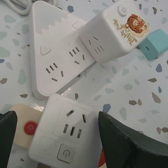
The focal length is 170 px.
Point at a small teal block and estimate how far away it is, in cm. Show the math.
Pixel: (154, 45)
Endpoints: (143, 52), (167, 35)
Size in the image = sqrt((167 - 143)**2 + (52 - 35)**2) = 29 px
Actual size ~ 5.1 cm
Distance = focal length * actual size / size in the image = 170 * 5.1 / 29 = 29.9 cm
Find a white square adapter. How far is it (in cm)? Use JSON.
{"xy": [70, 131], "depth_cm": 14.5}
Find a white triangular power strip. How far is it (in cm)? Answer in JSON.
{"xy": [55, 54], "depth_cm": 22.6}
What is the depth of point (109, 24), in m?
0.184
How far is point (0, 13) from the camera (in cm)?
27.2
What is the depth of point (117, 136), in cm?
9.8
